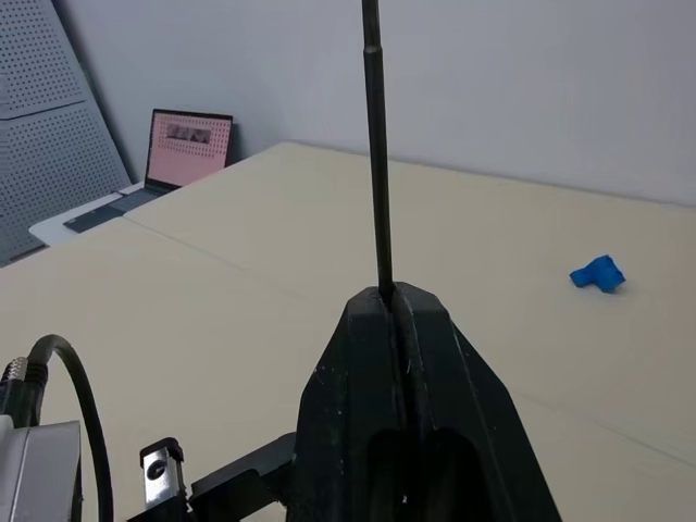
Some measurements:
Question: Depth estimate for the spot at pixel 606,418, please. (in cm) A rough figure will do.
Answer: about 31 cm

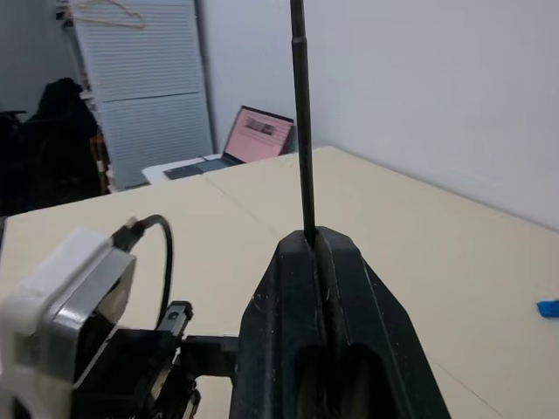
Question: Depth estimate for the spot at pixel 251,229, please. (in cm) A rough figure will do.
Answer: about 58 cm

